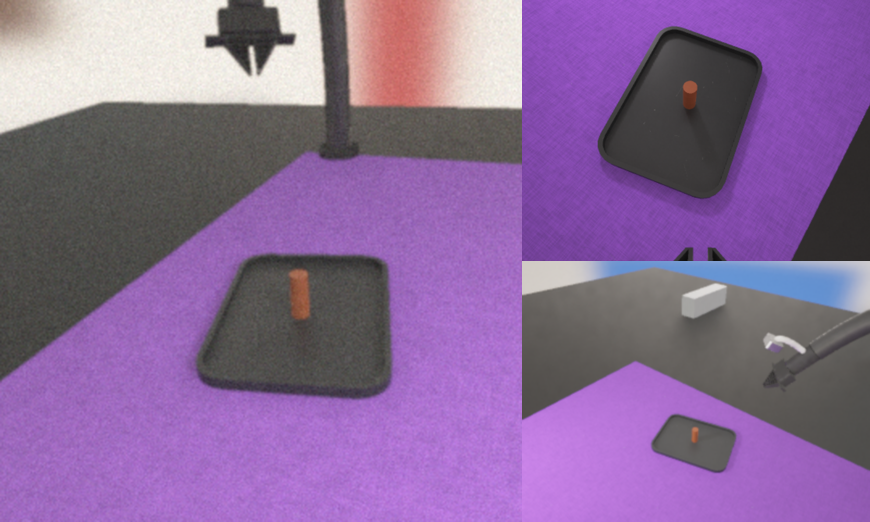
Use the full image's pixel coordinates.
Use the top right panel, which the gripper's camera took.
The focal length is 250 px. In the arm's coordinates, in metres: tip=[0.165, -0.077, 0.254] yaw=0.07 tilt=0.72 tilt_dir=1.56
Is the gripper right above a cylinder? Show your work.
Cylinder: at (689, 95)
Going straight down, the gripper lands at: (688, 235)
Offset right in the image ≈ -0.005 m
Offset up in the image ≈ 0.187 m
Image right, in the arm's axes = (cos(yaw), sin(yaw)) = (cos(0.07), sin(0.07)) = (0.998, 0.070)
Image up, in the arm's axes = (-sin(yaw), cos(yaw)) = (-0.070, 0.998)
Move = offset right × image right + offset up × image up = -0.005 × (0.998, 0.070) + 0.187 × (-0.070, 0.998) = (-0.018, 0.186) m
Goal = tip + move = (0.165, -0.077) + (-0.018, 0.186) = (0.147, 0.109) m
Distance to move = √((-0.018)² + 0.186²) = 0.187 m
Lined up (within 0.02 m)? 0.187 ≥ 0.02, so no
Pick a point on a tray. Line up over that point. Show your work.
Tray: at (674, 130)
Going straight down, the gripper lands at: (688, 235)
Offset right in the image ≈ -0.026 m
Offset up in the image ≈ 0.148 m
Image right, in the arm's axes = (cos(yaw), sin(yaw)) = (cos(0.07), sin(0.07)) = (0.998, 0.070)
Image up, in the arm's axes = (-sin(yaw), cos(yaw)) = (-0.070, 0.998)
Move = offset right × image right + offset up × image up = -0.026 × (0.998, 0.070) + 0.148 × (-0.070, 0.998) = (-0.036, 0.146) m
Goal = tip + move = (0.165, -0.077) + (-0.036, 0.146) = (0.129, 0.069) m
Distance to move = √((-0.036)² + 0.146²) = 0.150 m
Already lined up (within 0.02 m)? 0.150 ≥ 0.02, so no
